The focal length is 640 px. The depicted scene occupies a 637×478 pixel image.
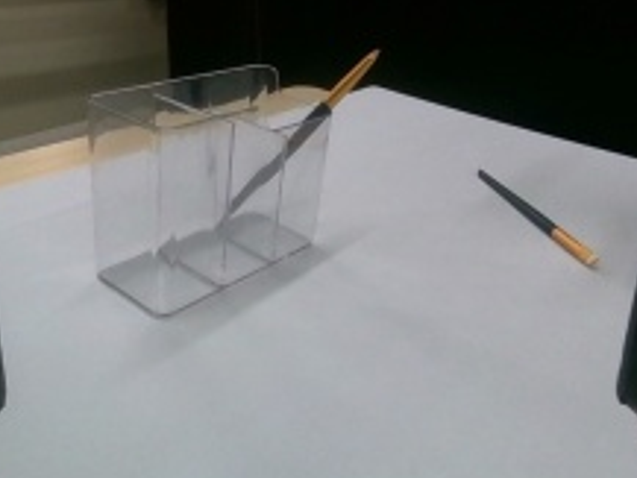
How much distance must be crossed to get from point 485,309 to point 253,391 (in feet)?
0.49

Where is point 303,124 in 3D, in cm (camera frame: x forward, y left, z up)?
(34.5, 0.9, 6.2)

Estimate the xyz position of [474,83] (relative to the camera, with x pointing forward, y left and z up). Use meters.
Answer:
(1.268, -0.296, 0.300)

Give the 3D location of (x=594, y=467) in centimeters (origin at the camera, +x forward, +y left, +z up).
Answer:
(26.8, -11.0, -9.2)

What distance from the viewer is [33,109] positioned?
1608 mm

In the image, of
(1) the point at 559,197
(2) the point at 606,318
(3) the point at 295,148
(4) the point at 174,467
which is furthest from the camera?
(1) the point at 559,197

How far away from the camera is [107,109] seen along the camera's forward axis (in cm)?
28.5

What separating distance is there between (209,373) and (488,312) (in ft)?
0.53

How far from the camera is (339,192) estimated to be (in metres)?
0.48

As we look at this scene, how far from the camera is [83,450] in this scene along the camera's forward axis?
0.767 feet

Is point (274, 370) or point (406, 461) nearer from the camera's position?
point (406, 461)

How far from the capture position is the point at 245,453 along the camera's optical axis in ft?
0.81

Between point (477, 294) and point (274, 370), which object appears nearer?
point (274, 370)

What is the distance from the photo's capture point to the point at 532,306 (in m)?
0.37

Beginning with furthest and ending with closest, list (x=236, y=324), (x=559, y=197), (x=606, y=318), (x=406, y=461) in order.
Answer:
(x=559, y=197) → (x=606, y=318) → (x=236, y=324) → (x=406, y=461)

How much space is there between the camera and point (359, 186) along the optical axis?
0.49 meters

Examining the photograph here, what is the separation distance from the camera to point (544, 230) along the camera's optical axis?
0.46 m

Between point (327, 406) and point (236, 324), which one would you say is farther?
point (236, 324)

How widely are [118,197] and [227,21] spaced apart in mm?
1316

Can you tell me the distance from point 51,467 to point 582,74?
3.677 ft

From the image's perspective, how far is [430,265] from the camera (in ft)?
1.30

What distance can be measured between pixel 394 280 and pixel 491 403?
10.4 centimetres

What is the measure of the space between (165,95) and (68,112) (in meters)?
1.52
